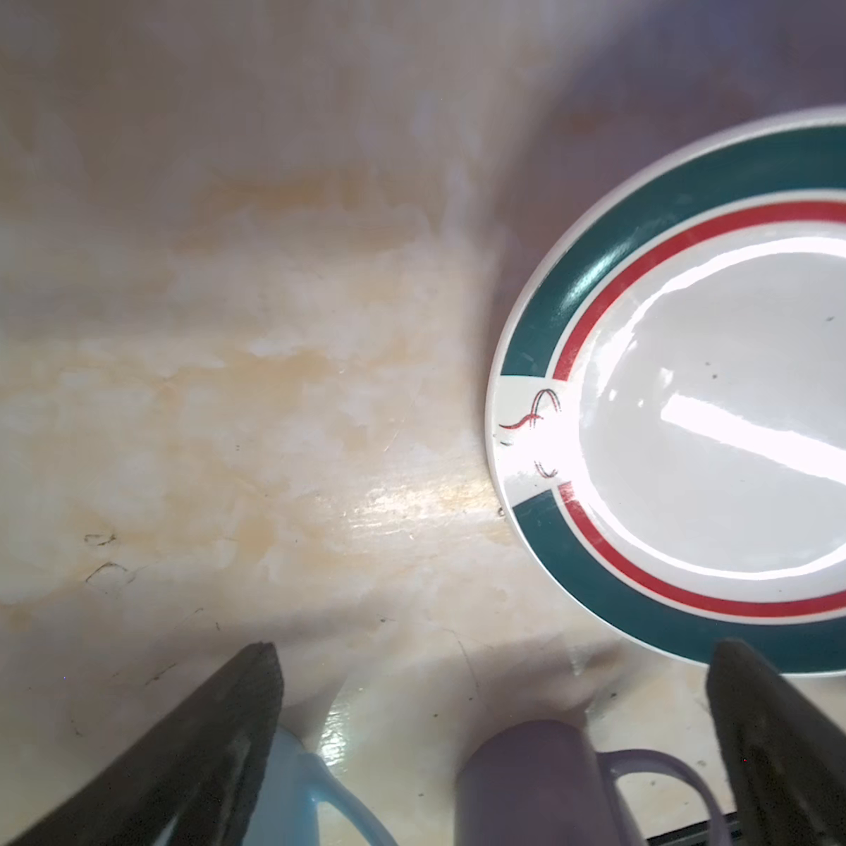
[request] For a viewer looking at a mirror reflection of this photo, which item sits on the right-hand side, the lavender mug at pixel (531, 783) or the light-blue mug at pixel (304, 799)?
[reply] the light-blue mug
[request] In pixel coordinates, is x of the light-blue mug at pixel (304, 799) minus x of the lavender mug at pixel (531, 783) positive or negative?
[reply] negative
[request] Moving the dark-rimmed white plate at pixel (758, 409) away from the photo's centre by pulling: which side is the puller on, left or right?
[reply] right
